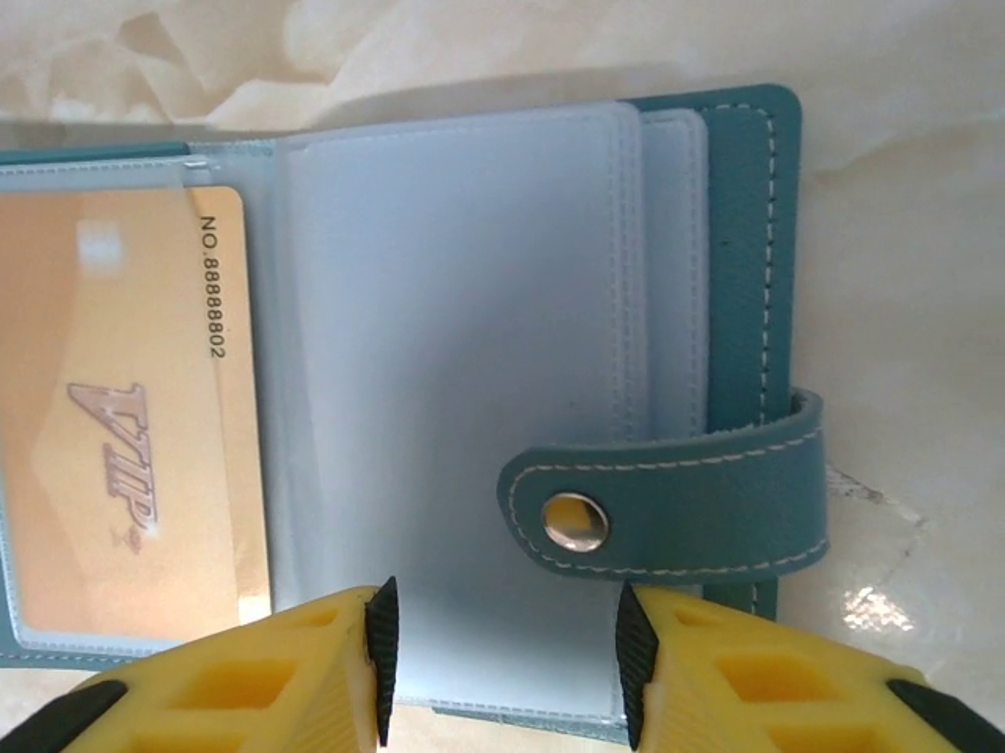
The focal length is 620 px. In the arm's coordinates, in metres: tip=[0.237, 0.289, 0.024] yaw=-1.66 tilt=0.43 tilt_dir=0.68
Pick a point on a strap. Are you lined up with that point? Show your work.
Strap: at (707, 505)
Where the gripper would land: (521, 592)
Gap right in the picture ≈ 0.028 m
Gap up in the picture ≈ 0.022 m
Picture right, in the arm's axes = (cos(yaw), sin(yaw)) = (cos(-1.66), sin(-1.66)) = (-0.089, -0.996)
Picture up, in the arm's axes = (-sin(yaw), cos(yaw)) = (0.996, -0.089)
Move = gap right × picture right + gap up × picture up = 0.028 × (-0.089, -0.996) + 0.022 × (0.996, -0.089) = (0.019, -0.030) m
Target = tip + move = (0.237, 0.289) + (0.019, -0.030) = (0.256, 0.259) m
Distance to move = √(0.019² + (-0.030)²) = 0.036 m
Lined up (within 0.02 m)? 0.036 ≥ 0.02, so no
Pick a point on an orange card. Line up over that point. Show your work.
Orange card: at (126, 408)
Where the gripper would land: (521, 592)
Gap right in the picture ≈ -0.076 m
Gap up in the picture ≈ 0.027 m
Picture right, in the arm's axes = (cos(yaw), sin(yaw)) = (cos(-1.66), sin(-1.66)) = (-0.089, -0.996)
Picture up, in the arm's axes = (-sin(yaw), cos(yaw)) = (0.996, -0.089)
Move = gap right × picture right + gap up × picture up = -0.076 × (-0.089, -0.996) + 0.027 × (0.996, -0.089) = (0.034, 0.073) m
Target = tip + move = (0.237, 0.289) + (0.034, 0.073) = (0.271, 0.362) m
Distance to move = √(0.034² + 0.073²) = 0.081 m
Lined up before moving (within 0.02 m)? 0.081 ≥ 0.02, so no
